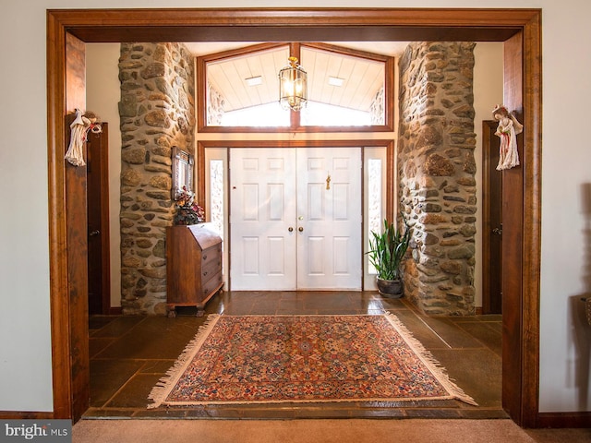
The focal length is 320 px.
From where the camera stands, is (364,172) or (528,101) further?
(364,172)

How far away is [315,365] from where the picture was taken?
2193 mm

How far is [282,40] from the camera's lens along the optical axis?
1.68 metres

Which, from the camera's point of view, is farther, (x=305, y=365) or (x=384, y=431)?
(x=305, y=365)

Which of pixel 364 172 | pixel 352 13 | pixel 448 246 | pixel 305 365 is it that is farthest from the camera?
pixel 364 172

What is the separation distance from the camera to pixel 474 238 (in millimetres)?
3273

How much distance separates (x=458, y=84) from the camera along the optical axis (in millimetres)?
3203

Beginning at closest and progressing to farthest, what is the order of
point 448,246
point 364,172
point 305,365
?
point 305,365, point 448,246, point 364,172

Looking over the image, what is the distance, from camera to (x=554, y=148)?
1.55 meters

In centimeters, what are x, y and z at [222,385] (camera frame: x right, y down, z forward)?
(-45, 100, 197)

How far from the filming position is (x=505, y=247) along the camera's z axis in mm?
1708

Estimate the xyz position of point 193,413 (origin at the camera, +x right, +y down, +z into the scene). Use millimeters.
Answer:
(-544, 1026, 1713)

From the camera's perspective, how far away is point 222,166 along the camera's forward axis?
163 inches

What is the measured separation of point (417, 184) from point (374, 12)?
2190 mm

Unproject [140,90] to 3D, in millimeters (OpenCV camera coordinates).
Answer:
(-1534, -1296, 3188)

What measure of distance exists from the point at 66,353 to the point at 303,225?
2.91 m

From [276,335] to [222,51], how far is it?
11.3ft

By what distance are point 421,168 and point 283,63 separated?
7.52 feet

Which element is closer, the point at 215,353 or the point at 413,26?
the point at 413,26

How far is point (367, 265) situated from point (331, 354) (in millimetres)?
1977

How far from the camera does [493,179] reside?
325 centimetres

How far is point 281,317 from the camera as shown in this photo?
10.4ft

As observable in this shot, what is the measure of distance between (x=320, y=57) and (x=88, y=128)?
3.28m
